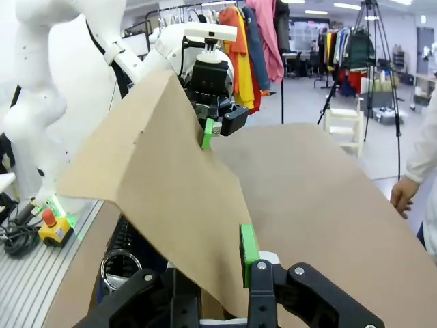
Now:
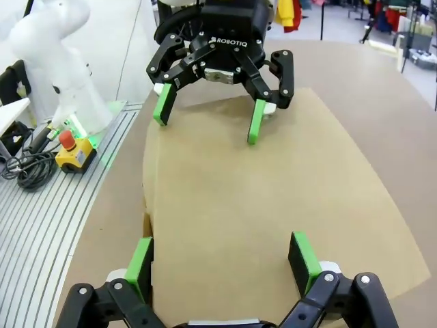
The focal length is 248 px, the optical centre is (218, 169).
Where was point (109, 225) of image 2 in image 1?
[80, 285]
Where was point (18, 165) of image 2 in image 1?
[4, 234]
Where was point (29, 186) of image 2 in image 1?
[14, 253]
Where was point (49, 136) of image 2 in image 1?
[33, 212]
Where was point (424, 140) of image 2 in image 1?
[346, 203]
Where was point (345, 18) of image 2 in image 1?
[311, 88]
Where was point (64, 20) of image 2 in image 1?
[47, 112]
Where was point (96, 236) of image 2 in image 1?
[71, 292]
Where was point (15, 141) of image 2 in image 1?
[0, 210]
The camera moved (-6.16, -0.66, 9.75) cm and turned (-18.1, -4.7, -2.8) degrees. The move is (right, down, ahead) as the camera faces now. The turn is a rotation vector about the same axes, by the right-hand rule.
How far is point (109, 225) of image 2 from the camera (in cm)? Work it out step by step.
Same point in image 1: (80, 285)
Lens distortion: too large to triangulate
Estimated depth ≈ 27.7 cm
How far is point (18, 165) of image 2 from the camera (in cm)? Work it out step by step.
Same point in image 1: (4, 234)
Lens distortion: too large to triangulate
Estimated depth ≈ 56.7 cm
